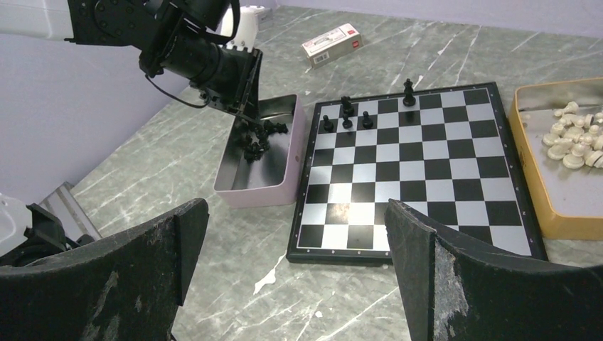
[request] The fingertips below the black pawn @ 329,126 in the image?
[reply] Yep.
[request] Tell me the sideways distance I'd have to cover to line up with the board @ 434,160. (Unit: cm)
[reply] Roughly 17.3cm right for the board @ 434,160.
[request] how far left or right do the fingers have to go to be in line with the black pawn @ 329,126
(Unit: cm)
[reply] 4.1cm right, more or less.
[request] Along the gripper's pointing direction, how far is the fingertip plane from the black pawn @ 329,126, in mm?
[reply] Still 292mm.
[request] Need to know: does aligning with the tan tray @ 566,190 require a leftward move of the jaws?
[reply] Nope
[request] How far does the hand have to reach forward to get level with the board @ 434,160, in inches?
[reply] The board @ 434,160 is 7.5in ahead.
